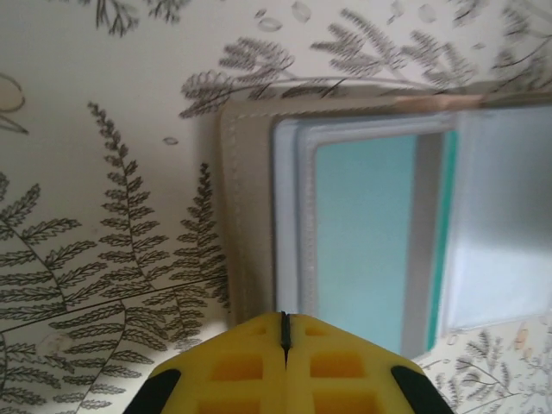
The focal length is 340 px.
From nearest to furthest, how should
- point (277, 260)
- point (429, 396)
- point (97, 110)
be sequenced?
point (429, 396), point (97, 110), point (277, 260)

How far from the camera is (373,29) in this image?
101mm

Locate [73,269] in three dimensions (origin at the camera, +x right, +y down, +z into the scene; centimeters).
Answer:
(-4.9, 1.5, 8.0)

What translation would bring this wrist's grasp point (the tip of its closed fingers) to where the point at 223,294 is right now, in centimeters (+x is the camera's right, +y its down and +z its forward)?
(-1.8, -0.9, 0.6)

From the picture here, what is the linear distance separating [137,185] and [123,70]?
2.6 centimetres

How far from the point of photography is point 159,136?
0.267ft

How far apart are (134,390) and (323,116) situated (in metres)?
0.094

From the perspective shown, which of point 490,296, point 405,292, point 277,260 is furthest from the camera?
point 490,296

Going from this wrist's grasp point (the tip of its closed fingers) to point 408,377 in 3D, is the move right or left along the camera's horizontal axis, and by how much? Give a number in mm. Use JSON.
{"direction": "right", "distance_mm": 21}

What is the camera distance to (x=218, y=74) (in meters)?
0.084

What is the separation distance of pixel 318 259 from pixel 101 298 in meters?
0.059

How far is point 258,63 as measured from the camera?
0.288ft

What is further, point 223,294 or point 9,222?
point 223,294

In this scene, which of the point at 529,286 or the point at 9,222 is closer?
the point at 9,222

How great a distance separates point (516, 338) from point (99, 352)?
0.717 feet

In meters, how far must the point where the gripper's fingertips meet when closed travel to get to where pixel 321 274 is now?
0.020

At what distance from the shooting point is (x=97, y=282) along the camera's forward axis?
0.272ft

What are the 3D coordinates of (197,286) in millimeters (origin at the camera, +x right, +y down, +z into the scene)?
(-23, 22, 95)

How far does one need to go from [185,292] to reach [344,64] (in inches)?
3.19

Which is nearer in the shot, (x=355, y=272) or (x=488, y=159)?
(x=355, y=272)

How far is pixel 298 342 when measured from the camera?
2.85 inches

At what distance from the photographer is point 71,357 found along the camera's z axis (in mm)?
84

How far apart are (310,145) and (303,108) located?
0.013m

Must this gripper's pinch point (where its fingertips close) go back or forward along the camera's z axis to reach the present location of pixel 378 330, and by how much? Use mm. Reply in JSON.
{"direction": "forward", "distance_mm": 25}

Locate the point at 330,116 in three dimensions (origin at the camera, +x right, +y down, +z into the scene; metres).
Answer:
(0.015, -0.026, 0.098)

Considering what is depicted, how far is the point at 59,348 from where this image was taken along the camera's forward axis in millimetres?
82

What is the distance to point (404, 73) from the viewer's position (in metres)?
0.111
